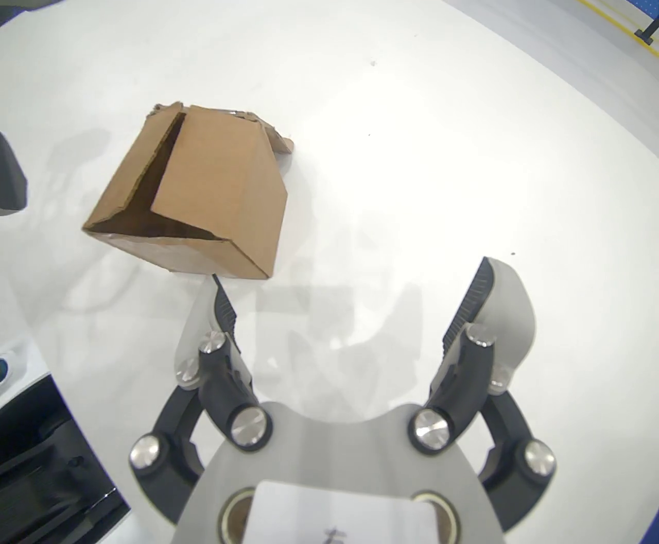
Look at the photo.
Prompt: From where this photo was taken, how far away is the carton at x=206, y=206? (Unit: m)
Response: 0.121 m

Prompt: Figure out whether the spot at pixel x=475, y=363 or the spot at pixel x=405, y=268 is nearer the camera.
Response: the spot at pixel x=475, y=363

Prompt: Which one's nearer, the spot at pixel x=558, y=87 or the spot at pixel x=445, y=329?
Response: the spot at pixel x=445, y=329

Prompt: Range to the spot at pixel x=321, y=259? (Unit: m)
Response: 0.204 m

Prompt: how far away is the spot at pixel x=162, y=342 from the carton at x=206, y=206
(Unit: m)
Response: 0.124 m

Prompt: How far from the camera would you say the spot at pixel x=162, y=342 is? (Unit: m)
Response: 0.178 m

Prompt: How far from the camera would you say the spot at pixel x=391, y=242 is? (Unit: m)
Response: 0.212 m

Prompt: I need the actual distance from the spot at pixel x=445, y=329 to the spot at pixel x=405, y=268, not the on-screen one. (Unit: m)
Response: 0.056 m

